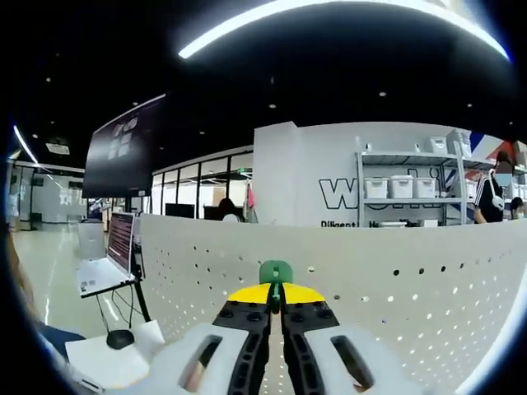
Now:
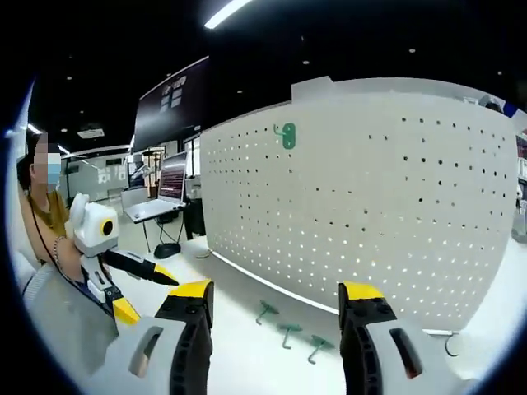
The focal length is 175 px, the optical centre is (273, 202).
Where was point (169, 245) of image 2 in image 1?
[121, 333]
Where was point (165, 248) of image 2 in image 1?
[118, 337]
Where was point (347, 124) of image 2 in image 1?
[365, 281]
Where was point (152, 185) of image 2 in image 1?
[109, 221]
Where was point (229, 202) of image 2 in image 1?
[182, 318]
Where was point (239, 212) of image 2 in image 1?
hidden
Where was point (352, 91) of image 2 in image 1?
[316, 137]
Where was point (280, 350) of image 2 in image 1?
out of view
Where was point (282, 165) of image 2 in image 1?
hidden
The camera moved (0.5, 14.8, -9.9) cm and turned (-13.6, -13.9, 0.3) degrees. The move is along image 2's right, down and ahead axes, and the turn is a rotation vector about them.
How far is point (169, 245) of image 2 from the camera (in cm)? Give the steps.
Same point in image 1: (121, 333)
Lens distortion: too large to triangulate
Depth by eye ~ 50.3 cm
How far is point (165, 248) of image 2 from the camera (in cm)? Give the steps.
Same point in image 1: (118, 337)
Lens distortion: too large to triangulate
Depth by eye ~ 48.5 cm
